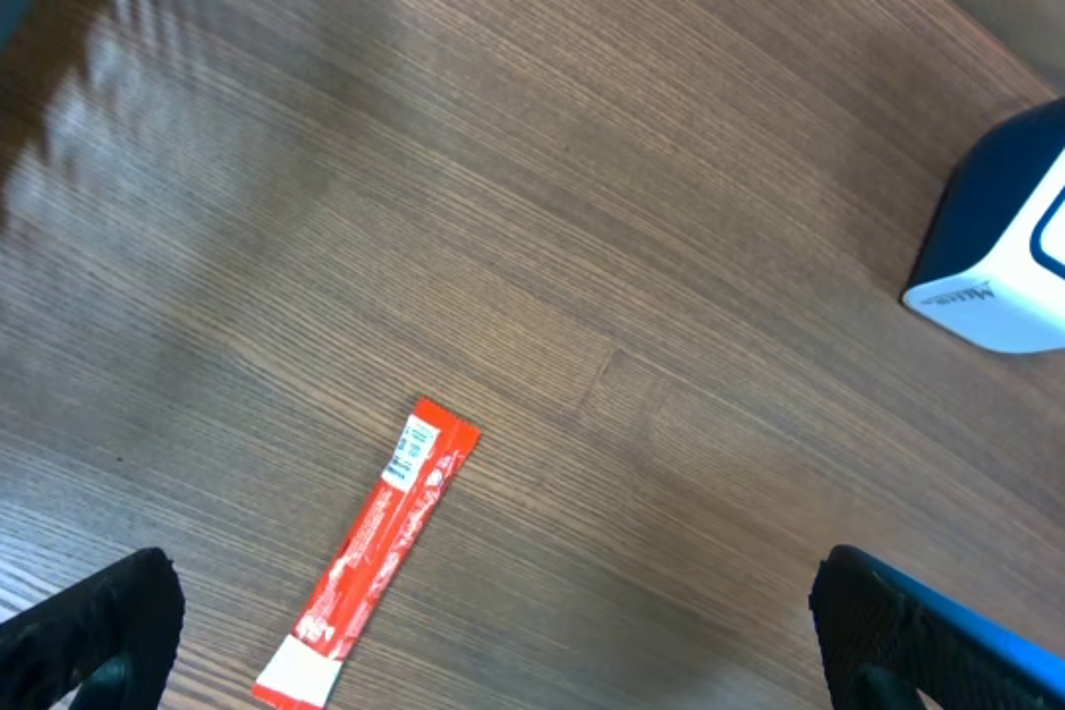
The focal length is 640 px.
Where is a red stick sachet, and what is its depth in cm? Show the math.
Location: (440, 436)
Edge pixels: (342, 548), (391, 577)
Size in the image = sqrt((391 - 342)^2 + (577 - 548)^2) = 57 px
Actual size: about 2.7 cm
Distance from the camera = focal length * actual size / size in the image = 640 * 2.7 / 57 = 30.3 cm
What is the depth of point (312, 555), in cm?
30.2
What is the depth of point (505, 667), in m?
0.32
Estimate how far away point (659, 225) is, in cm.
34.0
